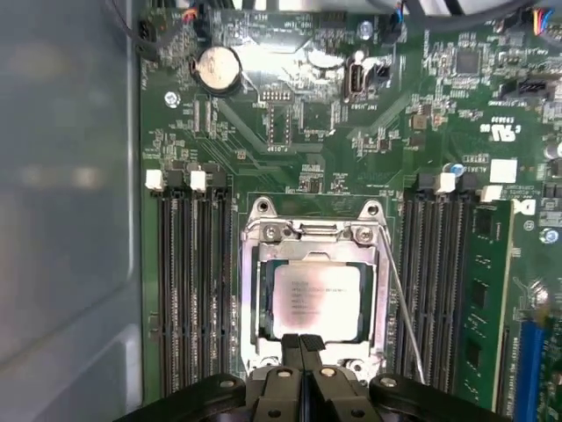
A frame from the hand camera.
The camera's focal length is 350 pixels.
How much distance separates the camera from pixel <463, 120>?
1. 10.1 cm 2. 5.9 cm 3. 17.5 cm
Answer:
3
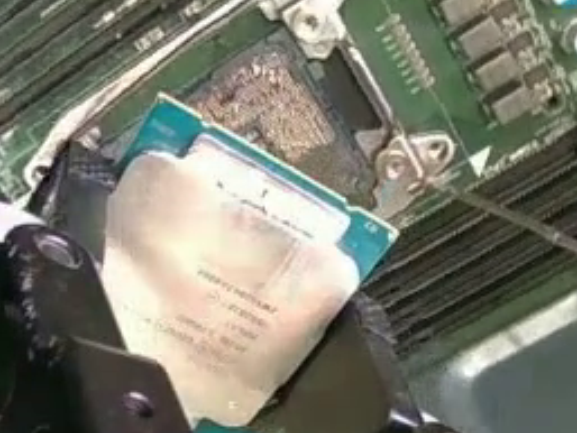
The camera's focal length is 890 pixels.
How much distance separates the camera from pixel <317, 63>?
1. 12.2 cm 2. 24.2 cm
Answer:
2
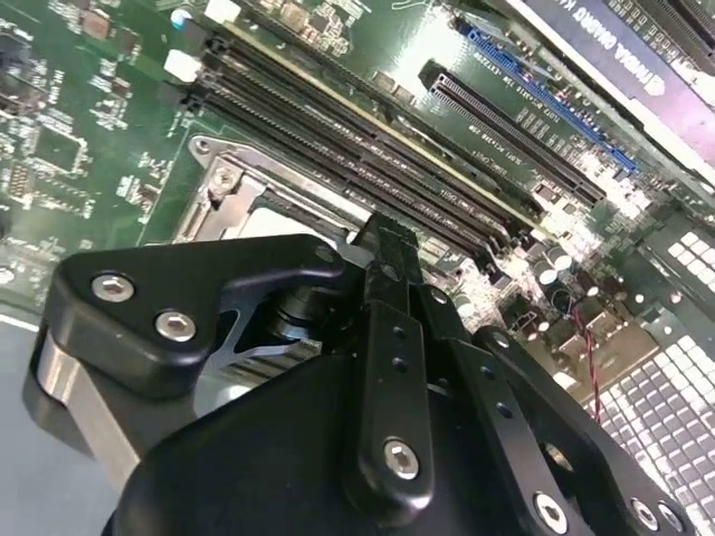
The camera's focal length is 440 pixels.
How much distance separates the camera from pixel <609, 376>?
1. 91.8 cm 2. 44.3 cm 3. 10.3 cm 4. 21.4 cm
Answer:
4
